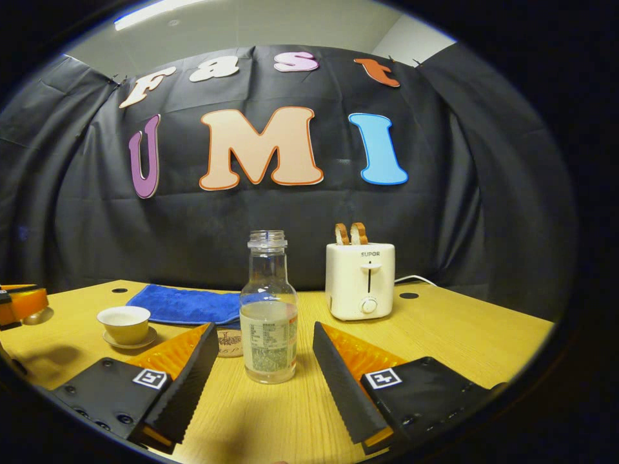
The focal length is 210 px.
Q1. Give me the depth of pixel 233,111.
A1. The distance between the camera and pixel 233,111 comes out to 530 millimetres.

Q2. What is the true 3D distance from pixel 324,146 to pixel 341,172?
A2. Pixel 341,172 lies at a distance from pixel 324,146 of about 106 millimetres.

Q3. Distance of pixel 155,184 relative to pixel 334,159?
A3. Measured point to point, pixel 334,159 and pixel 155,184 are 555 millimetres apart.

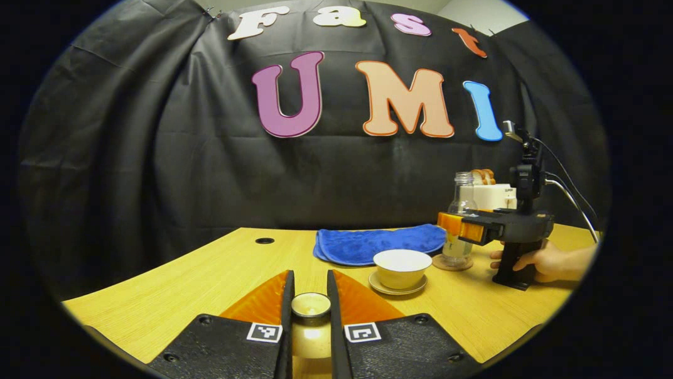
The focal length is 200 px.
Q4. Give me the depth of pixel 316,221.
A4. The distance between the camera and pixel 316,221 comes out to 681 millimetres.

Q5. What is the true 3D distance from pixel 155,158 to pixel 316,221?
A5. Pixel 316,221 lies at a distance from pixel 155,158 of about 603 millimetres.

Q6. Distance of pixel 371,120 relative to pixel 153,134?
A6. Measured point to point, pixel 153,134 and pixel 371,120 are 709 millimetres apart.

